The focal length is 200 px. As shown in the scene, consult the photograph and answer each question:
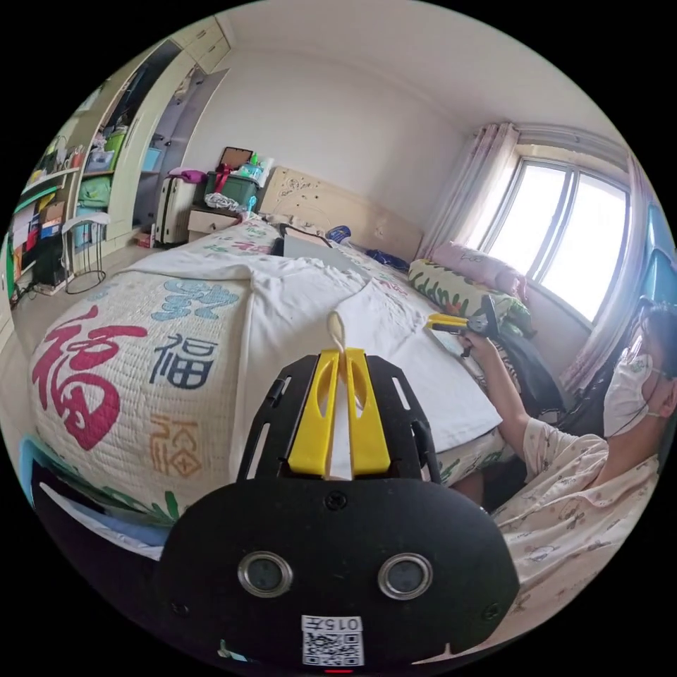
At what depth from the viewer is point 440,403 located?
322 mm

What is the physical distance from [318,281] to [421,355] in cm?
38.2

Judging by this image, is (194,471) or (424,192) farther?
(424,192)

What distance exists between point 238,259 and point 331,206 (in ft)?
6.774

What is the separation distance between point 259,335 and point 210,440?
0.554ft

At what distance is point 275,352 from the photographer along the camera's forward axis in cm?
27.4

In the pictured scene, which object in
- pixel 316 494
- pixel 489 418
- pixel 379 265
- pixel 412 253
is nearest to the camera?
pixel 316 494

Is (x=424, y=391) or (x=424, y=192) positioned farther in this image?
(x=424, y=192)

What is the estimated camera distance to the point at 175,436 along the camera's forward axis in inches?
6.04

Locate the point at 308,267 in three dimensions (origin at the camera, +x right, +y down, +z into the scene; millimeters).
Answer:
(-127, -283, 701)

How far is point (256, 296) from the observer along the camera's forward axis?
1.252 feet

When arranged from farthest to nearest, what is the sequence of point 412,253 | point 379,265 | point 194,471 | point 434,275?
point 412,253 > point 379,265 > point 434,275 > point 194,471

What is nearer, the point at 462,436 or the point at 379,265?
the point at 462,436

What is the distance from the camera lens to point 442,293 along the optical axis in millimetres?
1283

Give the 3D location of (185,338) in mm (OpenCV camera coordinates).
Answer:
(-231, -8, 238)

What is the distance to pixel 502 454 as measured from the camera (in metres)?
0.423

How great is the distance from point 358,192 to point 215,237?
2.040m

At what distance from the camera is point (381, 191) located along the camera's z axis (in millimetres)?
2067

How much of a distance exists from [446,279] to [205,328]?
4.902 ft

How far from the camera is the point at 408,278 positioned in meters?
1.667

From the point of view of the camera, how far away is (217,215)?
1366 mm

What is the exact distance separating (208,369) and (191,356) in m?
0.035

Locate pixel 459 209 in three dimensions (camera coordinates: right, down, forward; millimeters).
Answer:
(1367, -1567, 1747)
